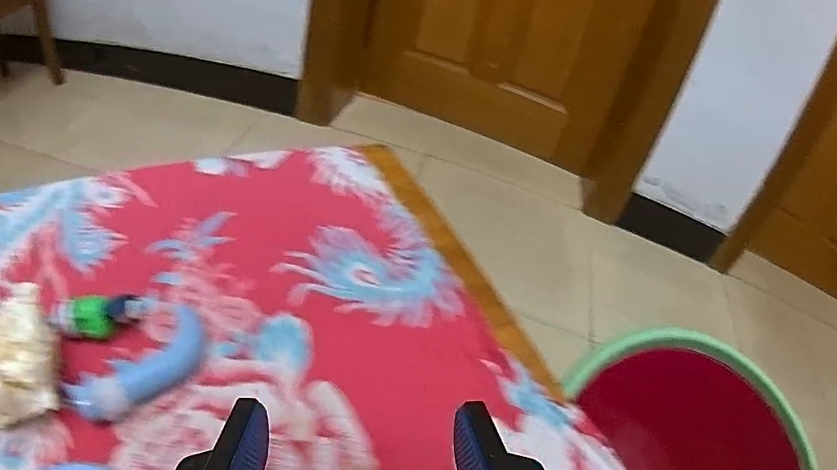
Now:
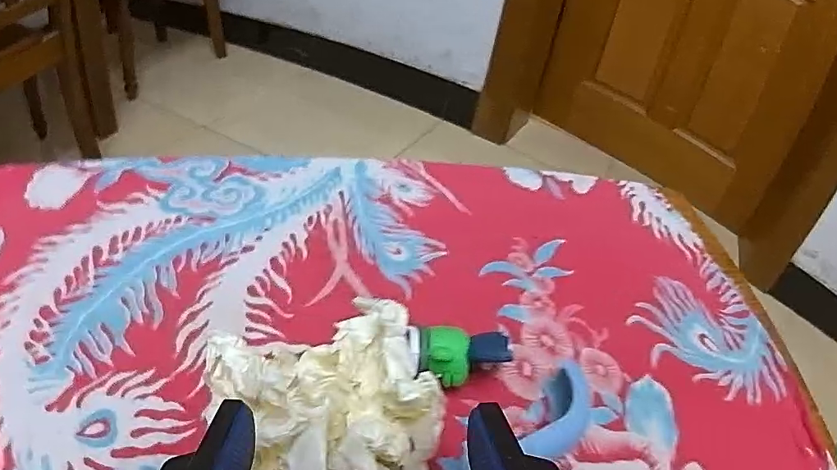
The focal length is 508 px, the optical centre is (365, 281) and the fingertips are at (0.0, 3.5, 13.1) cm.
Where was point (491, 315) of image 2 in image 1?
[146, 282]
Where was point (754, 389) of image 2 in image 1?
[417, 312]
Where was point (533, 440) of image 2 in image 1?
[133, 372]
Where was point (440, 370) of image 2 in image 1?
[82, 327]
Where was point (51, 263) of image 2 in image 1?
out of view
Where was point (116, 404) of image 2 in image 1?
out of view
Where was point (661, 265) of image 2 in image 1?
[330, 216]
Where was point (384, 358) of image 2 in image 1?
[16, 321]
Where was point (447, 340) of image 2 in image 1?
[86, 305]
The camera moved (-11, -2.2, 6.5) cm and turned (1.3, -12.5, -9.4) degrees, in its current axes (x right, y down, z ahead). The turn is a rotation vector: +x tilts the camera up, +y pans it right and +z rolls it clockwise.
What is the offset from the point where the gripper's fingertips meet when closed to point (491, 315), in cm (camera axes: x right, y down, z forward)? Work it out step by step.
Same point in image 1: (146, 282)
Lens distortion: too large to triangulate
Depth by eye ≈ 20.9 cm
Right of the camera = (x − centre x) × depth ÷ focal length = (491 − 365) × 20.9 ÷ 508 = 5.2 cm
Down from the camera = (y − centre y) × depth ÷ focal length = (315 − 281) × 20.9 ÷ 508 = 1.4 cm
From the fingertips = (right, down, depth) − fingertips = (5.2, 1.4, 20.9) − (0.0, 3.5, 13.1) = (5.2, -2.1, 7.8) cm
Would closing now pinch that exact spot? no
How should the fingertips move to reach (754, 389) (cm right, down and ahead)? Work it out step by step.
Same point in image 1: (417, 312)
Lens distortion: too large to triangulate
Depth by eye ≈ 19.3 cm
Right of the camera ≈ 19.3 cm
Down from the camera ≈ 5.3 cm
From the fingertips = (right, down, depth) − fingertips = (19.3, 5.3, 19.3) − (0.0, 3.5, 13.1) = (19.3, 1.8, 6.2) cm
Would closing now pinch that exact spot? no
